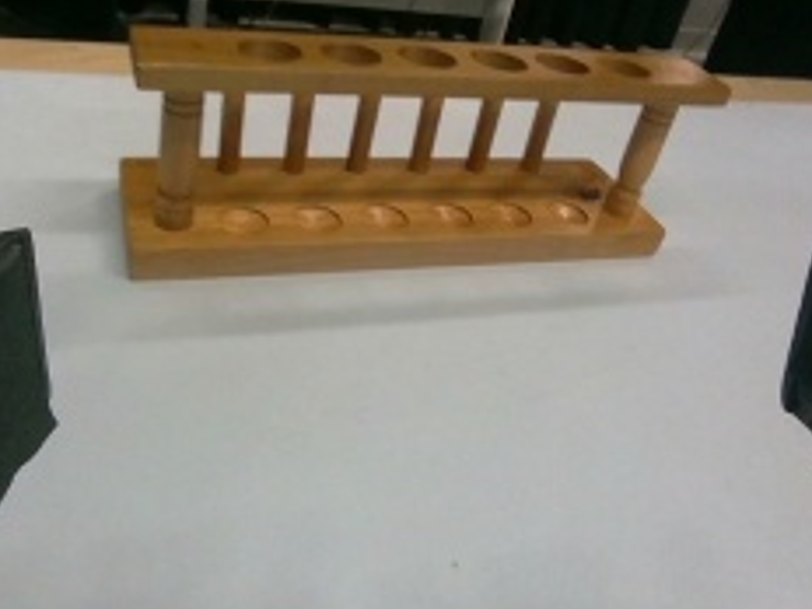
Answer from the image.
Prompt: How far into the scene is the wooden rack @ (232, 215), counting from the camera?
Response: approx. 30.0 cm

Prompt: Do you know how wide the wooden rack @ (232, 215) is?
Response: approx. 9.1 cm

